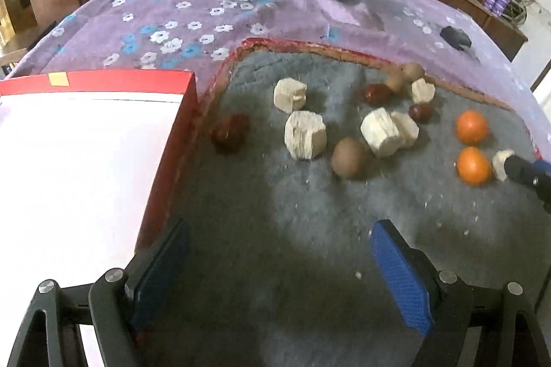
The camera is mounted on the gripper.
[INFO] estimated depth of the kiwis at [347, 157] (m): 0.154
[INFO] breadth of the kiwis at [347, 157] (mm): 21
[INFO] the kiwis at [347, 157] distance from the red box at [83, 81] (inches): 8.3
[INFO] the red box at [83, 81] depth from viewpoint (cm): 16.5
